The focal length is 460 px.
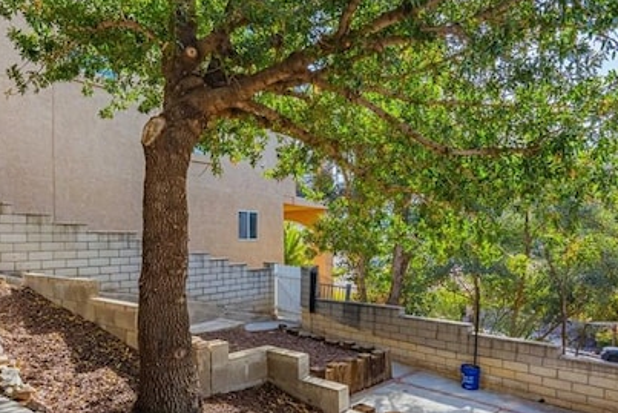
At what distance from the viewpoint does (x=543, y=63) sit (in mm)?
3647

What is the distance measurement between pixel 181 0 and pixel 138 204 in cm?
762

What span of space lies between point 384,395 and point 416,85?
15.6ft

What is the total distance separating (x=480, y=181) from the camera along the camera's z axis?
4.00m

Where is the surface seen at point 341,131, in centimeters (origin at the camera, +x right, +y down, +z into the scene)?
(34, -80, 515)

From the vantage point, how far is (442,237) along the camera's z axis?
4.91m

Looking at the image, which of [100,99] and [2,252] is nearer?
[2,252]

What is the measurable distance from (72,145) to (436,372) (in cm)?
833

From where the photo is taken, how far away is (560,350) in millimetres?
7195

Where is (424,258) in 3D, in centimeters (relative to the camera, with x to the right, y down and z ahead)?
(275, 128, 1116)

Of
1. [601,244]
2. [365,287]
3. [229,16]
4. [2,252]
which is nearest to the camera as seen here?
[229,16]

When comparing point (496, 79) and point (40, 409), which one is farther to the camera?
point (496, 79)

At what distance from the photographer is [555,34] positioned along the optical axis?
3678 mm

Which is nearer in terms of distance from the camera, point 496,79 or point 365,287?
point 496,79

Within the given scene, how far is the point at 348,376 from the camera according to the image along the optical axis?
679cm

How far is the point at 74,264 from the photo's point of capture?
8.02 meters

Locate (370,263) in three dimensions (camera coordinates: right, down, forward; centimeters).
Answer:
(159, 152, 1209)

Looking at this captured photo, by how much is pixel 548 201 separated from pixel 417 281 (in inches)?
320

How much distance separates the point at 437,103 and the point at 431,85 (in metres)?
0.45

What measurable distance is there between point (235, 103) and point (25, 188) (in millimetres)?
6503

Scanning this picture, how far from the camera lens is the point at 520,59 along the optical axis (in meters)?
3.81

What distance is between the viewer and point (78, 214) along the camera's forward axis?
928 centimetres

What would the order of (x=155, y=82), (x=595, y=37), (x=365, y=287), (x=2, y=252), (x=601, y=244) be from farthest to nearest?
(x=365, y=287)
(x=601, y=244)
(x=2, y=252)
(x=155, y=82)
(x=595, y=37)
